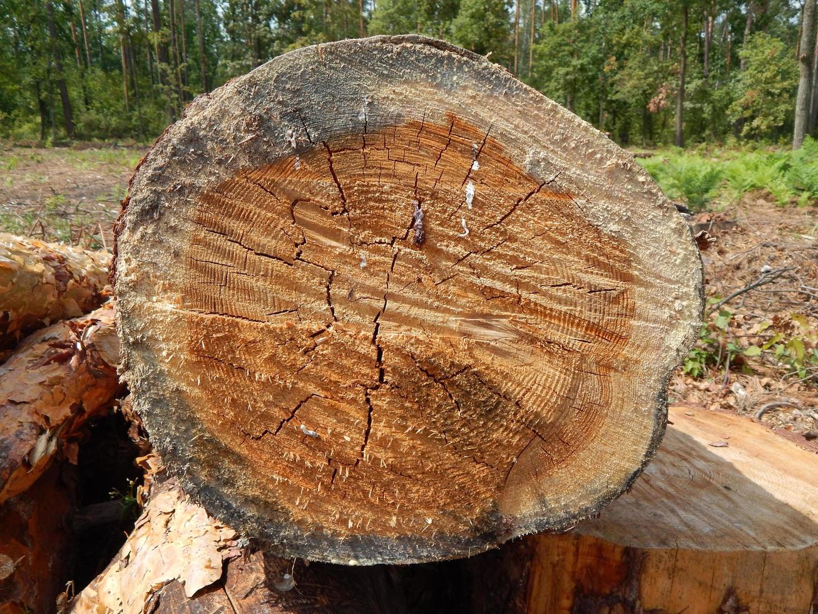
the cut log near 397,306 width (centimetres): 41
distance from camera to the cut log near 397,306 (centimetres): 48
